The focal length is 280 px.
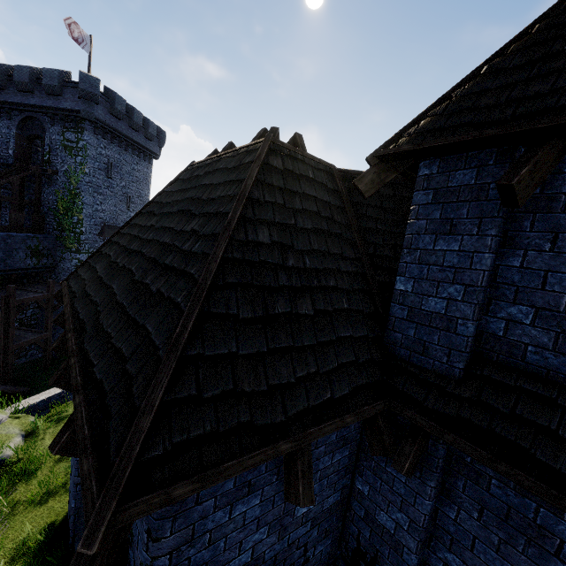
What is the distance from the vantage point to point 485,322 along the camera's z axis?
3148 mm

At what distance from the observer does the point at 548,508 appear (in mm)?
2695

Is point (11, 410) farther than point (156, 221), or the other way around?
point (11, 410)

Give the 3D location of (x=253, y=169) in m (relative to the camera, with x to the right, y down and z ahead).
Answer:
(-0.37, -1.43, 3.55)

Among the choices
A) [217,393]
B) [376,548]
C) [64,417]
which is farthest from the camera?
[64,417]

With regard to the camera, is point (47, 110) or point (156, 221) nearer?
point (156, 221)

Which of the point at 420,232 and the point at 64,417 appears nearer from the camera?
the point at 420,232

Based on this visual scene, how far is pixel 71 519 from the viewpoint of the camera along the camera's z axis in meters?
6.18

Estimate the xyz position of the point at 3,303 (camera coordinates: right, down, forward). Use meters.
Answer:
(-17.63, 1.31, 17.83)

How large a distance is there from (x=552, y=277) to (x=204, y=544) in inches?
169

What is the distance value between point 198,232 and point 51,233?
28859mm

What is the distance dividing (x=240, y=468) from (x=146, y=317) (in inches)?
64.4

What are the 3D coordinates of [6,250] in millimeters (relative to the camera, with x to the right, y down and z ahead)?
(-19974, -2333, 20453)

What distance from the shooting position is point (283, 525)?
11.6 ft

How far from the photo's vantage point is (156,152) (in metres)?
32.5

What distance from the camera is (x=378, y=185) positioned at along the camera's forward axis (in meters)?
3.70

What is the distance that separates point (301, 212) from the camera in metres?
3.89

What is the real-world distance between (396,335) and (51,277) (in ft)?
101

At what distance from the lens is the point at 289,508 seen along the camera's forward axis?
11.6 feet

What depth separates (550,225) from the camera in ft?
9.07

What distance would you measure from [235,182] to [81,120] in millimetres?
27897

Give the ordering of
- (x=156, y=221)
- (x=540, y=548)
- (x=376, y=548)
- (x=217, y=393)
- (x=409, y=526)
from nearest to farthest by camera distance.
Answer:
(x=217, y=393)
(x=540, y=548)
(x=409, y=526)
(x=376, y=548)
(x=156, y=221)

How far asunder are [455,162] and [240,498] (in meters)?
4.39
